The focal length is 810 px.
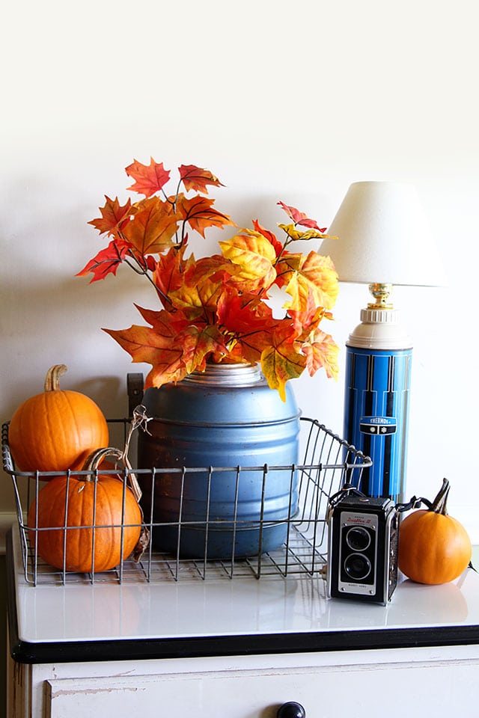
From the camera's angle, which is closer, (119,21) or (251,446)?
(251,446)

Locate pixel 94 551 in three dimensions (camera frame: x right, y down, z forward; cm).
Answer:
(-18, 23, 99)

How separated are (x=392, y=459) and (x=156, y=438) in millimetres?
365

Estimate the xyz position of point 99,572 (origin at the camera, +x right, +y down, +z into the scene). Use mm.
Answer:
(-178, 272, 1037)

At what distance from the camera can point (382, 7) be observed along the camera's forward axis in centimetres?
129

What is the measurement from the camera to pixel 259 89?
1.27 m

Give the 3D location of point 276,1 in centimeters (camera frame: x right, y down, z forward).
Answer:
(6, -56, 127)

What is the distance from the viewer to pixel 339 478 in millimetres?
1368

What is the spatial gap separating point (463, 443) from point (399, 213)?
448 mm

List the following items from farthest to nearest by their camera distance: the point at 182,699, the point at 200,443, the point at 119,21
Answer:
the point at 119,21
the point at 200,443
the point at 182,699

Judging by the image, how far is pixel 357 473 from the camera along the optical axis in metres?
1.23

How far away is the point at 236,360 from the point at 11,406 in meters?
0.41

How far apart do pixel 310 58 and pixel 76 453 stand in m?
0.71

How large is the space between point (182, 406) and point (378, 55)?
672 millimetres

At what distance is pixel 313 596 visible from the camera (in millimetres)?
978

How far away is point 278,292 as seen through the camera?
4.30ft

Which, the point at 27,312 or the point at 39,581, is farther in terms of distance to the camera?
the point at 27,312

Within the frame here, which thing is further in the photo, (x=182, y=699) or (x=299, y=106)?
(x=299, y=106)

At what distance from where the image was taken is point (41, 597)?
0.95 m

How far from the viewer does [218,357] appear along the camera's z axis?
104cm

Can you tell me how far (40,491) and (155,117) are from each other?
1.95 feet

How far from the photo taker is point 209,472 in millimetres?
1002

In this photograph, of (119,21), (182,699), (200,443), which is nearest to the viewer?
(182,699)
